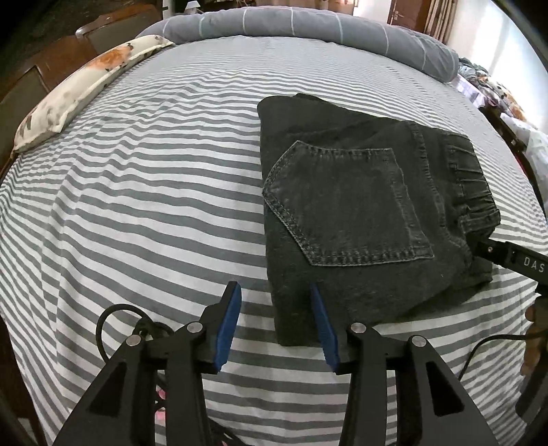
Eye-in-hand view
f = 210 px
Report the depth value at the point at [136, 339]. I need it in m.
0.062 metres
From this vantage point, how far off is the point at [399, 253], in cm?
13.5 centimetres
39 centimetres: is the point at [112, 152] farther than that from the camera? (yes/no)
No
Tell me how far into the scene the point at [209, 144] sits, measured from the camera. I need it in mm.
200 millimetres
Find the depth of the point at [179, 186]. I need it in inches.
6.8 inches
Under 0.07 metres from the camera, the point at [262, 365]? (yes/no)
No
